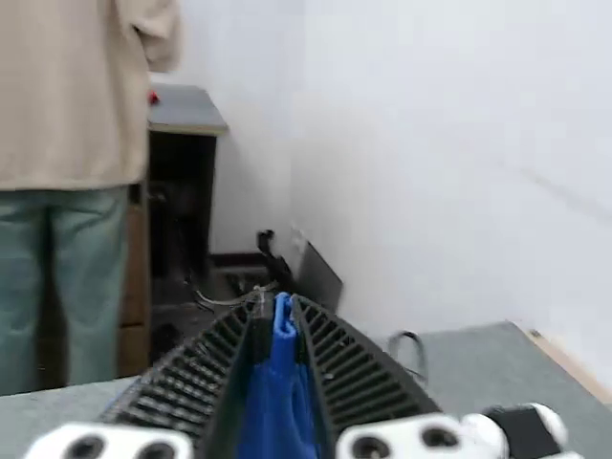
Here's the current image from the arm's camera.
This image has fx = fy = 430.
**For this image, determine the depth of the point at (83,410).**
Approx. 499mm

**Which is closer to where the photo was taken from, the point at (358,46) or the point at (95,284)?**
The point at (95,284)

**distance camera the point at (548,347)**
Approx. 753mm

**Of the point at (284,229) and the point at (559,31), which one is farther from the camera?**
The point at (284,229)

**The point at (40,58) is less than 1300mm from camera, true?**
Yes

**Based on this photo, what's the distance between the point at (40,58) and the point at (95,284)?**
Approx. 508mm

